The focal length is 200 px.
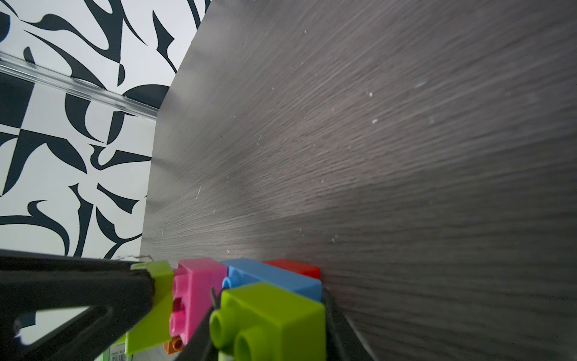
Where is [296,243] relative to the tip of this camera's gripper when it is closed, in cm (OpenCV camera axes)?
(1.0, -1.4, 3.4)

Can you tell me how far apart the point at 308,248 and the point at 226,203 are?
0.120m

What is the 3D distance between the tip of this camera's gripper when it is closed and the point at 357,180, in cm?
6.5

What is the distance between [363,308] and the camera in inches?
3.62

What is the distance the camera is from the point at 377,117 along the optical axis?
99 mm

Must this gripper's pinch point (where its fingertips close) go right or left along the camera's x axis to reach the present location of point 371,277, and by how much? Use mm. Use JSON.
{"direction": "right", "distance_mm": 41}

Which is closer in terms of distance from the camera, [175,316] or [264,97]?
[175,316]

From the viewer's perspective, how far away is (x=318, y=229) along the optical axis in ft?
0.386

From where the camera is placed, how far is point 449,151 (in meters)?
0.076

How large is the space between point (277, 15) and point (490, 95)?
181mm

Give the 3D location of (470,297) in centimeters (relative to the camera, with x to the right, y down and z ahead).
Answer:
(6.3, 3.5, 6.6)

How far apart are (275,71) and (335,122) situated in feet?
0.295

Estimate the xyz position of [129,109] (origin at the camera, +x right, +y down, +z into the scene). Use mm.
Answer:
(-501, -227, 673)

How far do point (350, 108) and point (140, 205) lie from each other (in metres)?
0.756

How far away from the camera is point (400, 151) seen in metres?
0.089

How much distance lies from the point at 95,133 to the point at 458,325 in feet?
2.803

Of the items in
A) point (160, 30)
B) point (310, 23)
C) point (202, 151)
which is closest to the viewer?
point (310, 23)

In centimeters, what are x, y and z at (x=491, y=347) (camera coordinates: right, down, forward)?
(6.5, 4.7, 6.1)

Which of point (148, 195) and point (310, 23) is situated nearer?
point (310, 23)

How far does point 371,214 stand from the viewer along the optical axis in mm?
95

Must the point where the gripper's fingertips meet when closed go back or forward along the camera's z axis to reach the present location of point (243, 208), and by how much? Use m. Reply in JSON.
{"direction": "forward", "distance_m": 0.091}

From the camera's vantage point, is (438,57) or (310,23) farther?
(310,23)

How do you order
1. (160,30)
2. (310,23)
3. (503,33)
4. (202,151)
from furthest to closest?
(160,30) > (202,151) > (310,23) > (503,33)

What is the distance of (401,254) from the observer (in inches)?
3.27

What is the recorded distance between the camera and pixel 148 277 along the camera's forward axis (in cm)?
9.3

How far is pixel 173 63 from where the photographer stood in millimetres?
551
